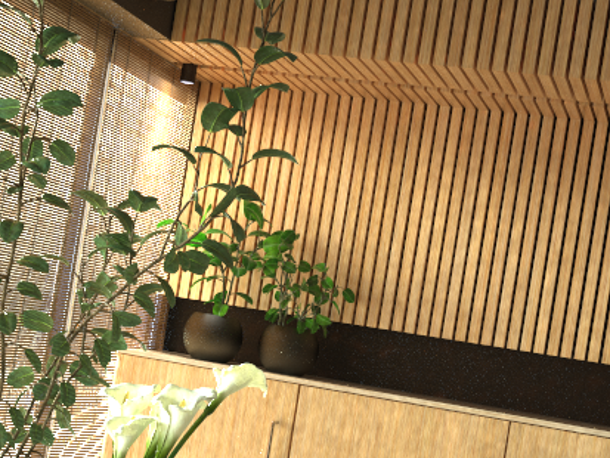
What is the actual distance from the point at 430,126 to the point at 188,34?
1.68 meters

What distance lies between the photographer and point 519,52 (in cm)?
698

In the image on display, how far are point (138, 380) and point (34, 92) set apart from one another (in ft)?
8.00

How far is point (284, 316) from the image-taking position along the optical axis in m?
8.55

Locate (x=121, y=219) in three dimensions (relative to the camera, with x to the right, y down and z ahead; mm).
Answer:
(-911, -47, 6498)

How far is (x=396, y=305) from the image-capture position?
321 inches

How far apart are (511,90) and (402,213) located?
1157 millimetres

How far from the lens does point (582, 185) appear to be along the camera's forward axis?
793 cm

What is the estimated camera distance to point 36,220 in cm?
680

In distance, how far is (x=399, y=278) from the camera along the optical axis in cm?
837

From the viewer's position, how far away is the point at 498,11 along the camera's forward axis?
23.2ft

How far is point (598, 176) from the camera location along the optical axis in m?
7.91

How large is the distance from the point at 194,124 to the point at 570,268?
2629 millimetres

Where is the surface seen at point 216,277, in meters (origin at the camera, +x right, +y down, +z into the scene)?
(-0.56, 0.31, 8.30)

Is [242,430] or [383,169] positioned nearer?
[242,430]

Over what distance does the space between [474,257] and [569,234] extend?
580 mm

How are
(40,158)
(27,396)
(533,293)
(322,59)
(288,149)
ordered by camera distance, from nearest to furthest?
1. (40,158)
2. (27,396)
3. (322,59)
4. (533,293)
5. (288,149)

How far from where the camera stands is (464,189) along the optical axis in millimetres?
8327

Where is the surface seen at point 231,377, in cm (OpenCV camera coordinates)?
(-14, 27, 238)

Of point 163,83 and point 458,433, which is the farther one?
point 163,83

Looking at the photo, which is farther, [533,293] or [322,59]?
[533,293]

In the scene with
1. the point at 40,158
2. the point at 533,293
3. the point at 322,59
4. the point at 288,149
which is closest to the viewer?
the point at 40,158

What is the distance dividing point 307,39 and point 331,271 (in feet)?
5.39
